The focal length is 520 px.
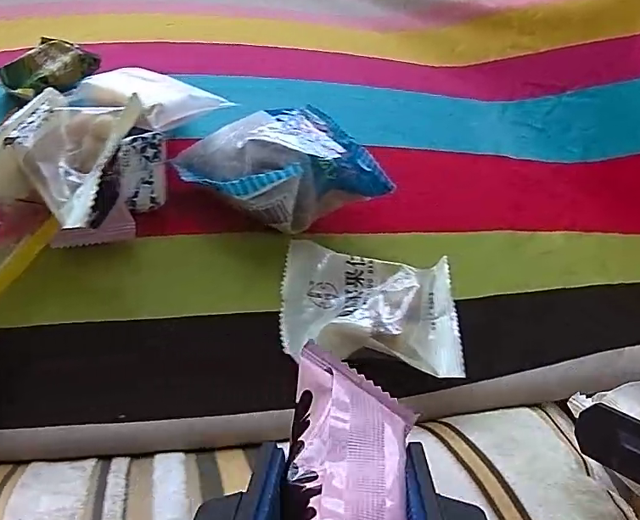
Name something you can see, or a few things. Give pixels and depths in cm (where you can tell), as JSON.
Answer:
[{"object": "pink crinkle-edged snack wrapper", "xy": [345, 514], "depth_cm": 8.8}, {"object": "blue-and-white crumpled packet", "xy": [294, 166], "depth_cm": 22.0}, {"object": "clear white-printed packet", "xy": [370, 302]}]

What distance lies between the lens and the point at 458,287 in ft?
0.858

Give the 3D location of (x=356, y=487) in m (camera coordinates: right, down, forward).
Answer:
(0.007, 0.045, 0.096)

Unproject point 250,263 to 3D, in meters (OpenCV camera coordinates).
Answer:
(-0.032, 0.001, 0.237)

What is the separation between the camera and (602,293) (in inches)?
11.54

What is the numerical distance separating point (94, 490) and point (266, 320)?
10.3 cm

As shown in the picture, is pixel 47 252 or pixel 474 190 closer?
pixel 47 252

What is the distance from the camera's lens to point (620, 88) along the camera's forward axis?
0.373 m

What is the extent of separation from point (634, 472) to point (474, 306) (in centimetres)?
14.2

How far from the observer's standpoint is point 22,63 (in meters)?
0.259

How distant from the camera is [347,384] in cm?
12.4

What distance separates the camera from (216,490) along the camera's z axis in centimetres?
15.3

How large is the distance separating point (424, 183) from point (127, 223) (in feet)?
0.562

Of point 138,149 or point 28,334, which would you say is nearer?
point 28,334

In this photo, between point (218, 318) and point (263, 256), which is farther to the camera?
point (263, 256)

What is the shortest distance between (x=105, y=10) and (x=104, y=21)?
1.8 centimetres

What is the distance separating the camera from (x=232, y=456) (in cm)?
17.9

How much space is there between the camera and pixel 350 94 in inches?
13.44
